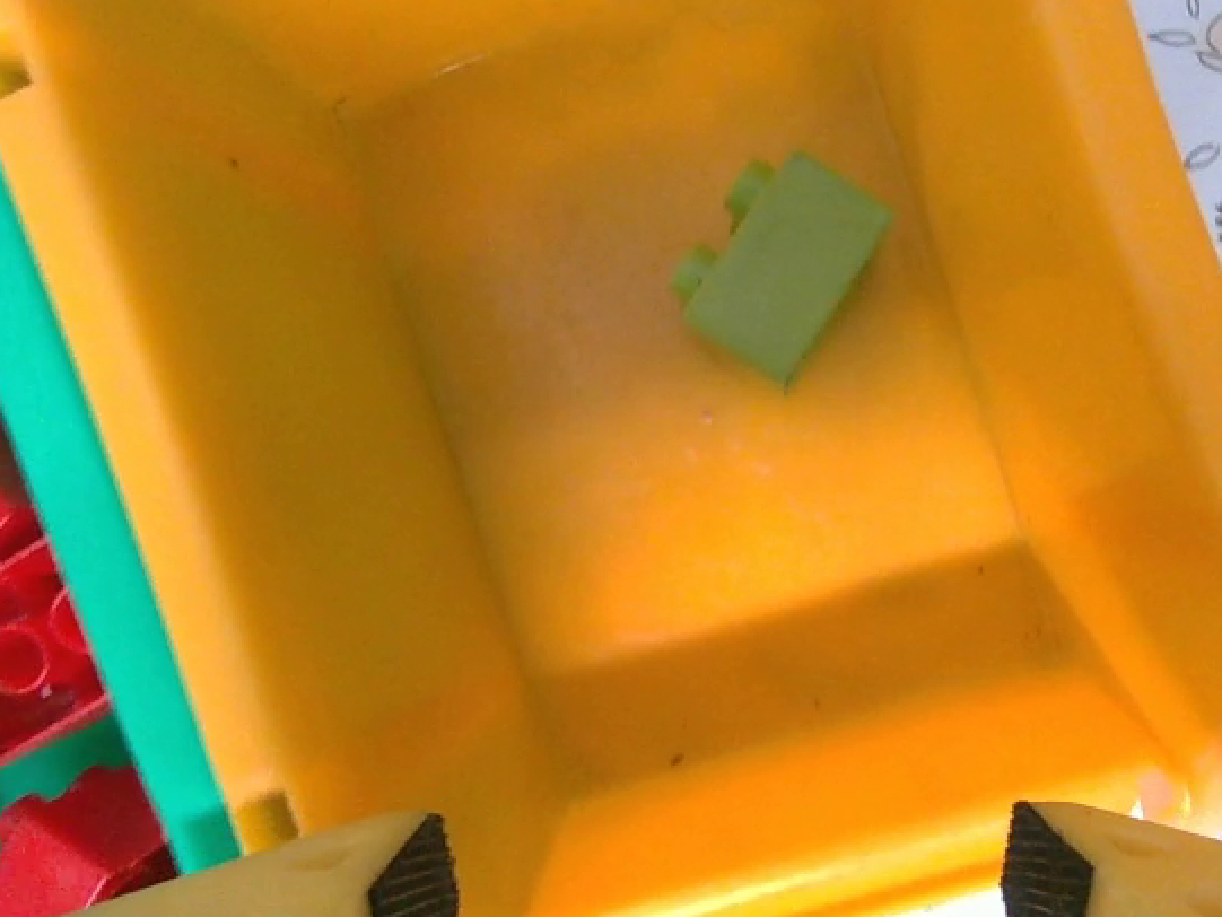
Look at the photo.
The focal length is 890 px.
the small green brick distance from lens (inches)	6
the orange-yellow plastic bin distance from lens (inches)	7
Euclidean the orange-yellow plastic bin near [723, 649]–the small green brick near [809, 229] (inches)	3
